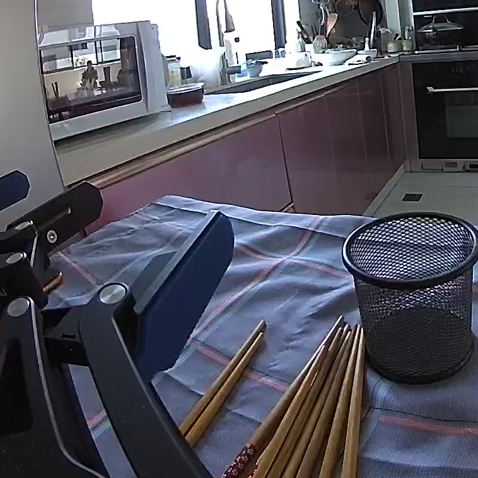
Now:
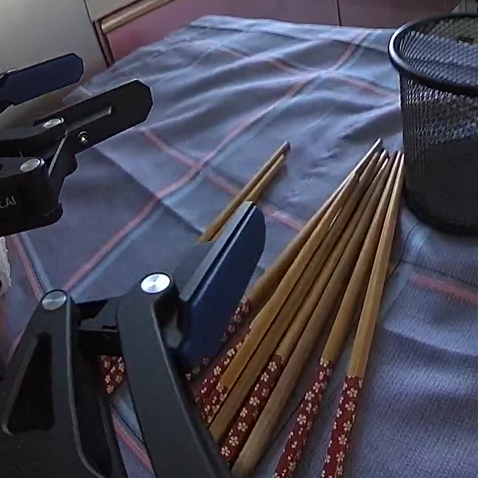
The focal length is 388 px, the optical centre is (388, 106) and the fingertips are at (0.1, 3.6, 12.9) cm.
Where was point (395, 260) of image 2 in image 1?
[366, 407]
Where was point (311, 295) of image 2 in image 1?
[302, 438]
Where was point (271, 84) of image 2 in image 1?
[241, 269]
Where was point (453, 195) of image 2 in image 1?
[406, 355]
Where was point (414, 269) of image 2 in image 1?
[382, 412]
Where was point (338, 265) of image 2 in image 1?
[320, 415]
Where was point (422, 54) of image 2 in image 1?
[367, 258]
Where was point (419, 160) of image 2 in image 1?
[375, 330]
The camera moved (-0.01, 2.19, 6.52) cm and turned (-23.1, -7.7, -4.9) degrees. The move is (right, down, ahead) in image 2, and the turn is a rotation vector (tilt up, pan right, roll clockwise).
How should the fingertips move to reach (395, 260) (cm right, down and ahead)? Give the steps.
In image 1: (366, 407)
Lens distortion: too large to triangulate
Estimated depth ≈ 19.4 cm
Right of the camera ≈ 0.3 cm
Down from the camera ≈ 8.1 cm
Offset = (right, down, depth) - fingertips = (0.3, 8.1, 19.4) - (0.1, 3.6, 12.9) = (0.2, 4.5, 6.5) cm
Would closing now pinch that exact spot? no
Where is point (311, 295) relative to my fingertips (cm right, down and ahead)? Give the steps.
In image 1: (302, 438)
Lens distortion: too large to triangulate
Estimated depth ≈ 17.4 cm
Right of the camera ≈ -3.9 cm
Down from the camera ≈ 9.4 cm
Offset = (right, down, depth) - fingertips = (-3.9, 9.4, 17.4) - (0.1, 3.6, 12.9) = (-4.0, 5.8, 4.5) cm
Would closing now pinch that exact spot? no
